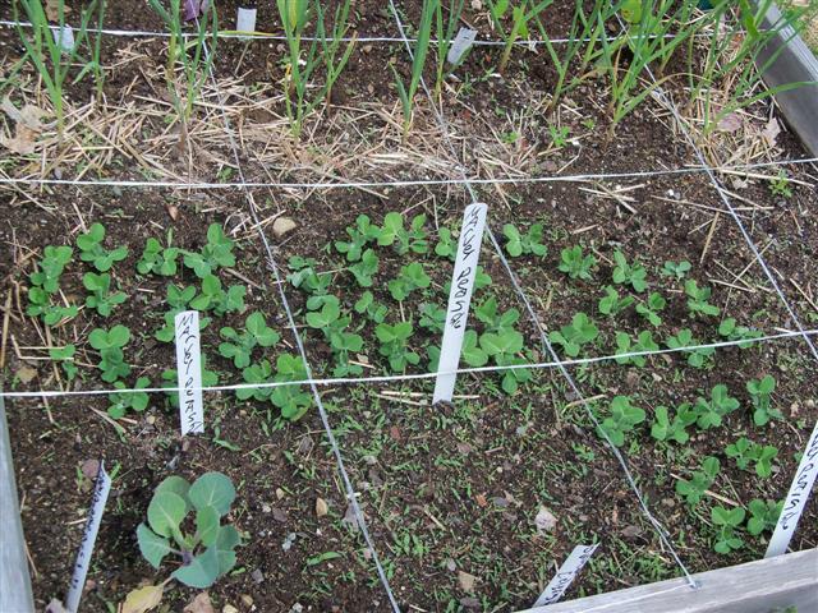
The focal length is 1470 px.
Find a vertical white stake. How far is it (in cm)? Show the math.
Location: (460, 298)
Opposite edges: (440, 400), (478, 203)
Size in the image = sqrt((478 - 440)**2 + (400 - 203)**2) = 201 px
True size ~ 22.9 cm
Distance from the camera = focal length * true size / size in the image = 1470 * 22.9 / 201 = 167.5 cm
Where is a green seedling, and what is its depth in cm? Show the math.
Location: (203, 522)
Opposite edges: (187, 482), (193, 586)
Size in the image = sqrt((193 - 187)**2 + (586 - 482)**2) = 104 px
True size ~ 11.3 cm
Distance from the camera = focal length * true size / size in the image = 1470 * 11.3 / 104 = 159.7 cm
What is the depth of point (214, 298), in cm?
181.5
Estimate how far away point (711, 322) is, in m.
2.012
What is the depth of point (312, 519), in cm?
169.1
